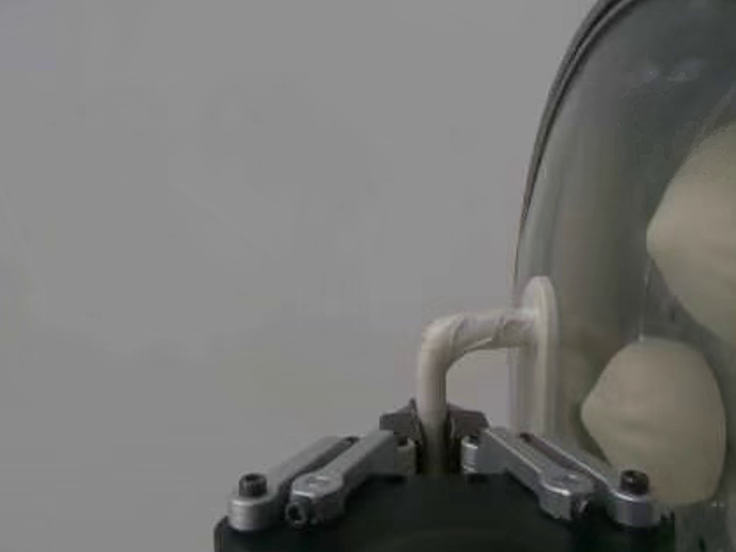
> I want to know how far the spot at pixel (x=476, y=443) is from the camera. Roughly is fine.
About 0.20 m.
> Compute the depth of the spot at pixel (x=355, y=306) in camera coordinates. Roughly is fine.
About 0.50 m.
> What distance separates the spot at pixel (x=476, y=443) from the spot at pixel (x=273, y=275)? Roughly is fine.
About 0.33 m.
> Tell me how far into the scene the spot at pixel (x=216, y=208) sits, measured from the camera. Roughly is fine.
About 0.50 m.
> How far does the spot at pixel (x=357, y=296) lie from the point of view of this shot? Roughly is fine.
About 0.50 m.
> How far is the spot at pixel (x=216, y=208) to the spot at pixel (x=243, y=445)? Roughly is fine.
About 0.20 m.
